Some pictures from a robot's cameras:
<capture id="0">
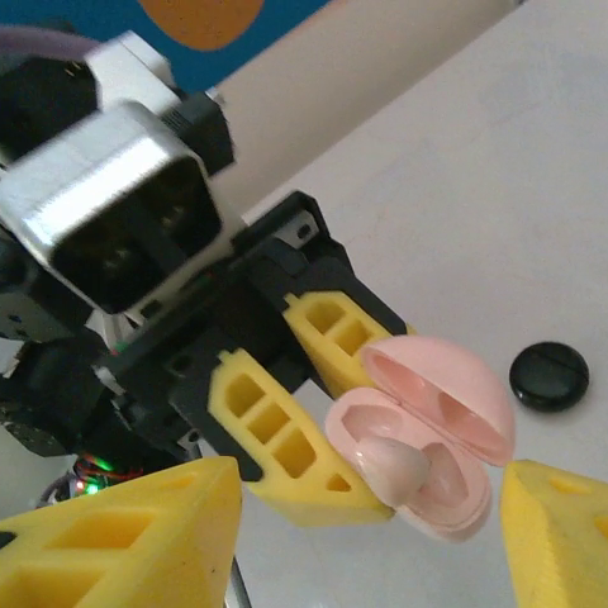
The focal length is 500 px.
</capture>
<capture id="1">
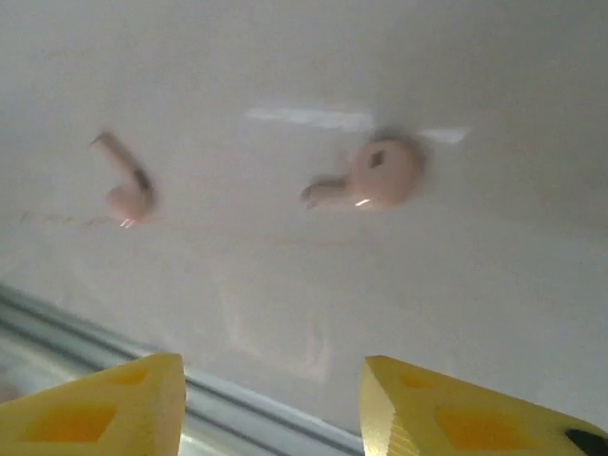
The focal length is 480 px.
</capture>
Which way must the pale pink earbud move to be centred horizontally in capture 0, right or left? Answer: Left
